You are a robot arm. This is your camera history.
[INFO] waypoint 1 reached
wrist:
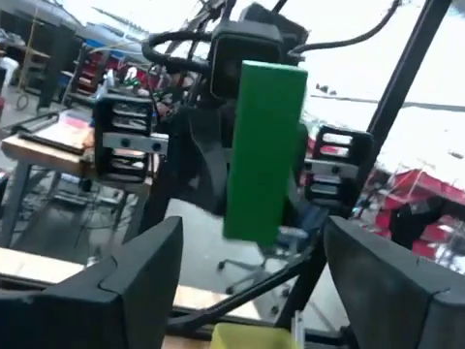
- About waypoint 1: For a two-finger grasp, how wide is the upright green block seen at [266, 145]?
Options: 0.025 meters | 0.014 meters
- 0.025 meters
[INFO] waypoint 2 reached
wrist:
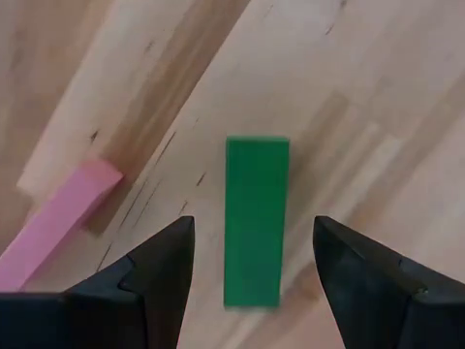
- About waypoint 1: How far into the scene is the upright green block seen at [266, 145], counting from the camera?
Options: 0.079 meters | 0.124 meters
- 0.124 meters
